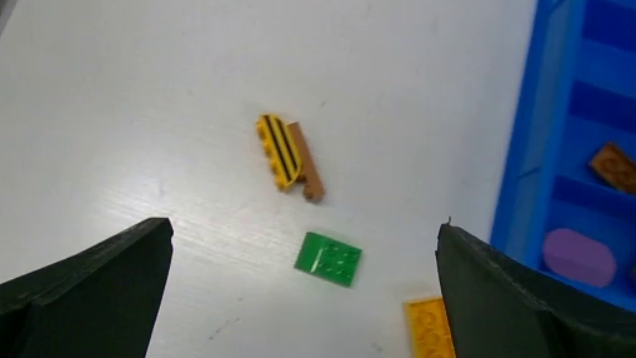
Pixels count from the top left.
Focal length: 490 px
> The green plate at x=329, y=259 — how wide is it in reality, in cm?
3.2 cm
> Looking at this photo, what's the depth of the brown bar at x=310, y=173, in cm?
39.2 cm
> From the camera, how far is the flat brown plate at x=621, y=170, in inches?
16.9 in
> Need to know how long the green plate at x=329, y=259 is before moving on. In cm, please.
4.7 cm
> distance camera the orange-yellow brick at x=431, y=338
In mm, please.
387 mm
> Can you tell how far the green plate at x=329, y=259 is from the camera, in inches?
15.4 in
